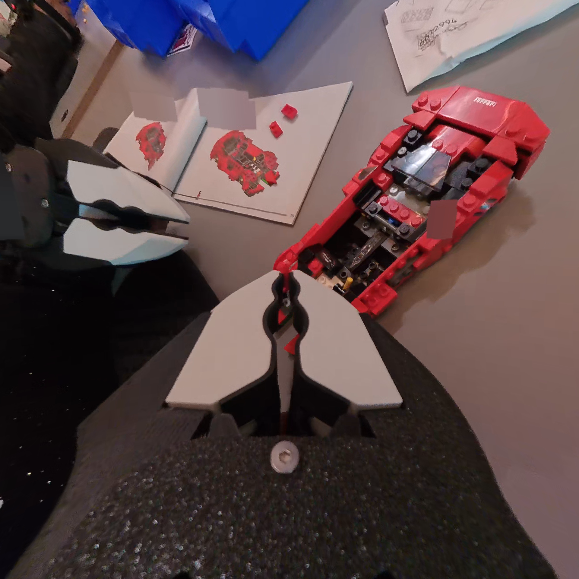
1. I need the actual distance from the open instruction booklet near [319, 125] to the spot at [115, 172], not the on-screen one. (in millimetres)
Approximately 160 millimetres.
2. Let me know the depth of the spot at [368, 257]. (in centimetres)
Approximately 15.3 centimetres.
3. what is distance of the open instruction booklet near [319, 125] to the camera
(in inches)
Approximately 8.1 inches.
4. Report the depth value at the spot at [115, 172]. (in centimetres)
Approximately 16.2 centimetres.
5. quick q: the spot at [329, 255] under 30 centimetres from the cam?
Yes.
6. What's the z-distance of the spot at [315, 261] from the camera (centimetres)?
Approximately 15.3 centimetres.
